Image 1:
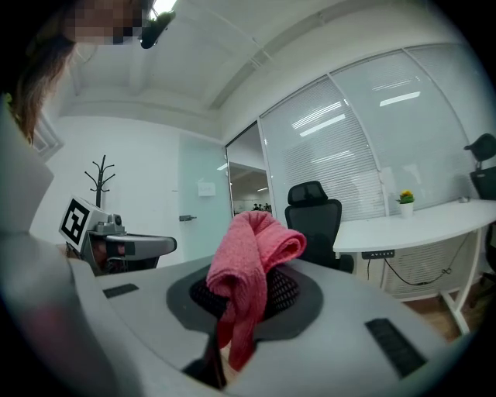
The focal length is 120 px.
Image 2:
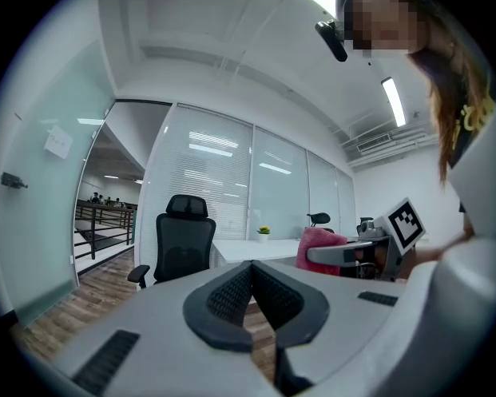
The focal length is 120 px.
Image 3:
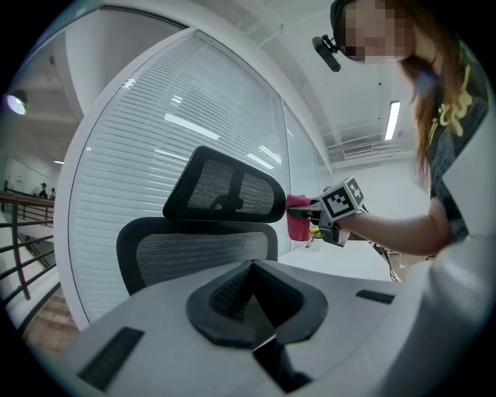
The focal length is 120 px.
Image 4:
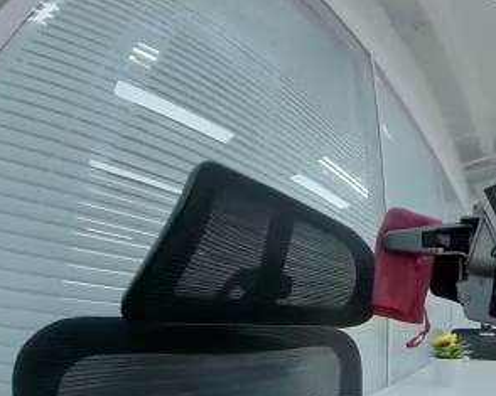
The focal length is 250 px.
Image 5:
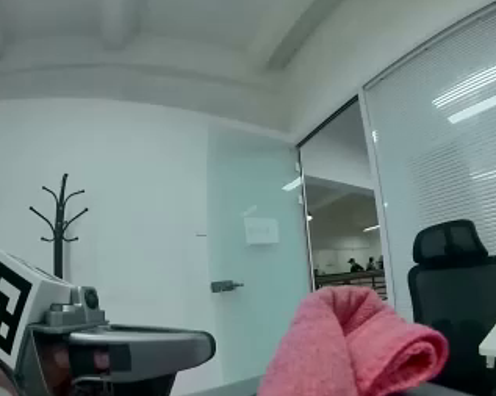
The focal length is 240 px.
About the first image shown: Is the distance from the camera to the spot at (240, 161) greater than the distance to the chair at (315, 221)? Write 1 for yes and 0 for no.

1

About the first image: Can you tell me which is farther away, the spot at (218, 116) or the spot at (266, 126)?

The spot at (218, 116)

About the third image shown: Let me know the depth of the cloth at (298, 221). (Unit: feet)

1.1 feet

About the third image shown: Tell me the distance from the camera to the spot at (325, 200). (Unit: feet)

0.7 feet

